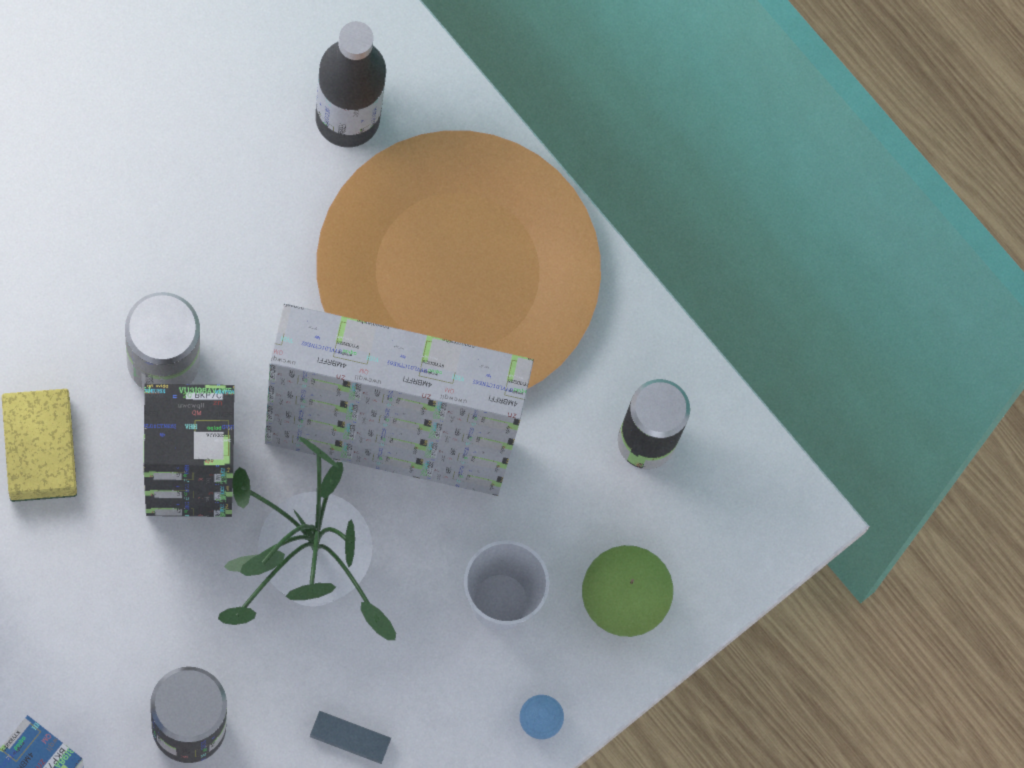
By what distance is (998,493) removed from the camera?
4.810 metres

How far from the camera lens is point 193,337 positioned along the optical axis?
4001 millimetres

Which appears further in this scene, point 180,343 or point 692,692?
point 692,692

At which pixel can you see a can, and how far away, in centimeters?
(188,714), 392.0 centimeters

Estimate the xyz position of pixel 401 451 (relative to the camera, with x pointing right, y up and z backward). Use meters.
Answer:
(-0.098, -0.060, -4.022)

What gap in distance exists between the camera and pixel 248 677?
4055 mm

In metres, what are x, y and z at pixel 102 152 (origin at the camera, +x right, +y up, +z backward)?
(-0.375, 0.212, -4.163)

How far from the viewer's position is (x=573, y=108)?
443.5cm

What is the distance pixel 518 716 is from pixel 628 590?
0.156 m

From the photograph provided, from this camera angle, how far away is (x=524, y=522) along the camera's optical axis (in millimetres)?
4106

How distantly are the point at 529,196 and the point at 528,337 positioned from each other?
0.133 metres

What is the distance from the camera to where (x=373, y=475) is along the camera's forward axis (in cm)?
410.7

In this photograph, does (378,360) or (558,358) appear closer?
(378,360)

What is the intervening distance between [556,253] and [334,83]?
0.909ft

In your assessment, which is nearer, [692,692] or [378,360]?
[378,360]

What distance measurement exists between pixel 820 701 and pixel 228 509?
921 mm

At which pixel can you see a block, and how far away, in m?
(350,737), 4.034 m

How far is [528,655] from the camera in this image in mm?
4076

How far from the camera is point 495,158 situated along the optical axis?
4.171 meters
